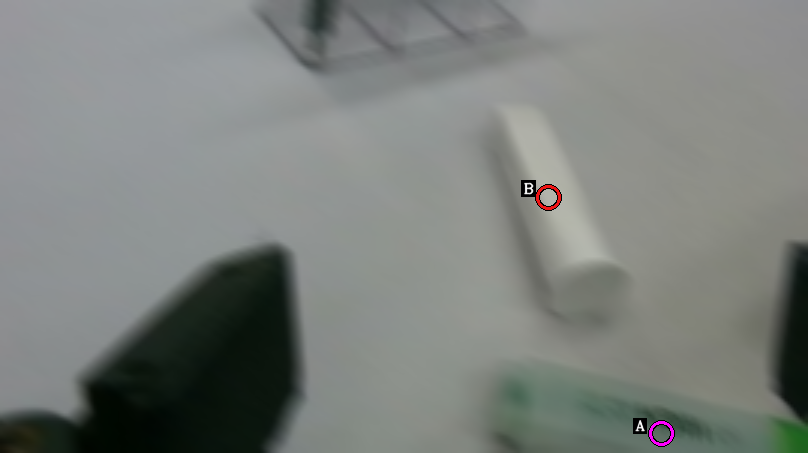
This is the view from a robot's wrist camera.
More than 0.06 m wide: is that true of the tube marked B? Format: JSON {"result": false}
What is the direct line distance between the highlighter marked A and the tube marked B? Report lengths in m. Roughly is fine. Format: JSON {"result_m": 0.09}
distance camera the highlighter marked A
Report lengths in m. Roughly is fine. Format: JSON {"result_m": 0.17}
